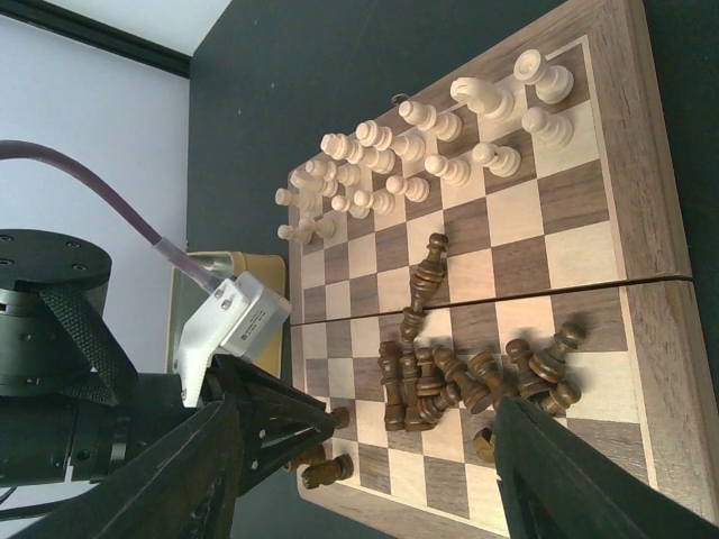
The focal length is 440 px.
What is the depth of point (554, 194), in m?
0.215
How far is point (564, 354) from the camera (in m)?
0.199
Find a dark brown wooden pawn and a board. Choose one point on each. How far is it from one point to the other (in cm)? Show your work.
Dark brown wooden pawn: at (333, 471), depth ≈ 30.7 cm
Board: at (588, 216), depth ≈ 20.2 cm
Difference in the image plane ≈ 20.7 cm
Depth difference = 30.7 − 20.2 = 10.5 cm
Straight-line distance = √(difference in the image plane² + depth difference²) = √(20.7² + 10.5²) = 23.2 cm
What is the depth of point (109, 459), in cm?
22.2
